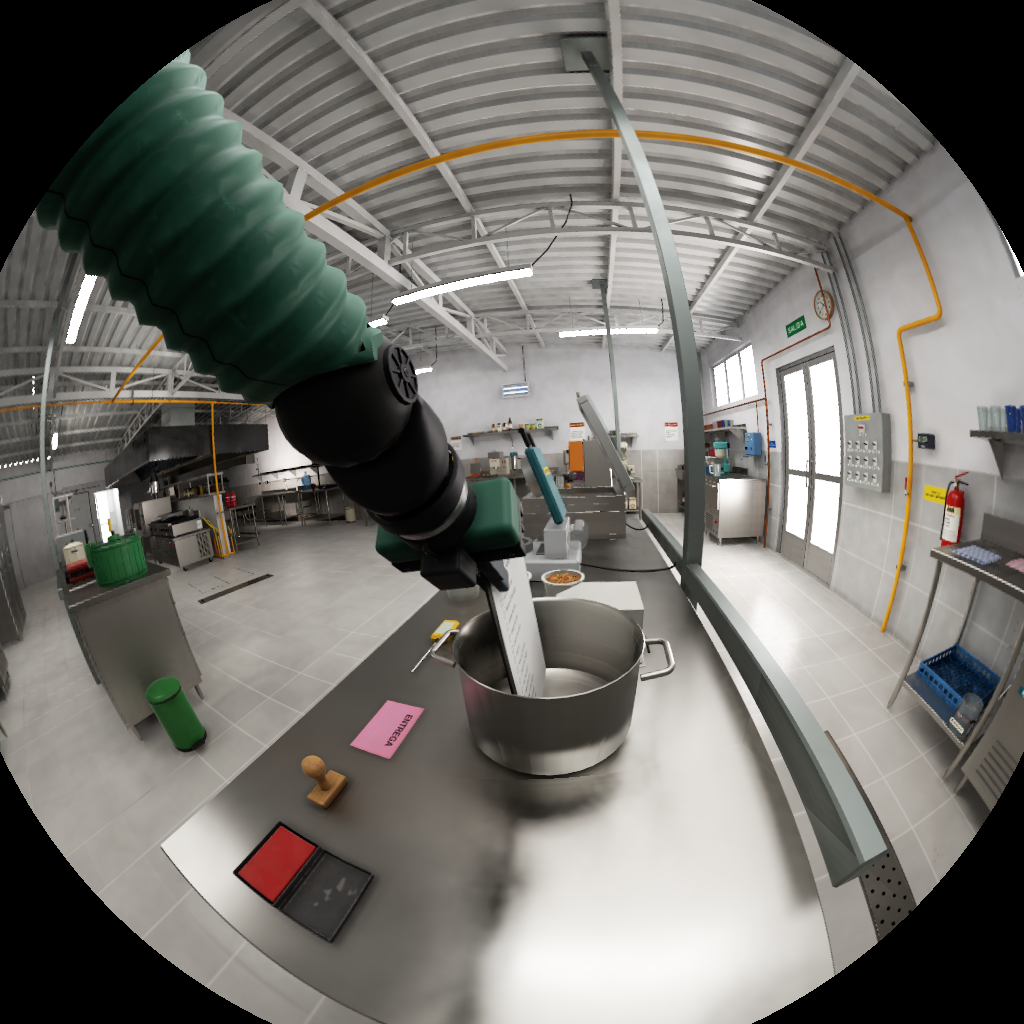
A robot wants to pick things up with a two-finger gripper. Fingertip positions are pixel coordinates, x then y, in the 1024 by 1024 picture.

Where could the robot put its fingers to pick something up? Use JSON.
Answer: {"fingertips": [[303, 790], [331, 760]]}

